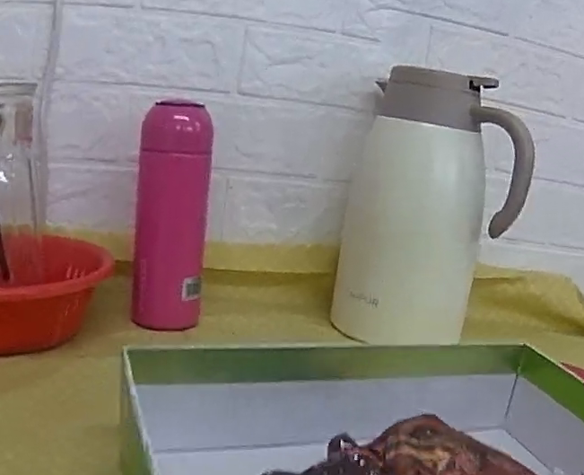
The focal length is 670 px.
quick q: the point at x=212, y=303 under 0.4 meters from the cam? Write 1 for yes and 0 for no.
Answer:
0
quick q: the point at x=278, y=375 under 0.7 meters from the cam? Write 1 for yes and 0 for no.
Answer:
1
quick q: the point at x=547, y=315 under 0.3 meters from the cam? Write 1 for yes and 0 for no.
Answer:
0
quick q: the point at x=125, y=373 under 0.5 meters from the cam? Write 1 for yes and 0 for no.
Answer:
1
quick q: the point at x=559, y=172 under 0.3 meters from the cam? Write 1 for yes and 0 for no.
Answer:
0
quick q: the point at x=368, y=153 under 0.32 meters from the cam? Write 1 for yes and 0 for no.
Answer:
0
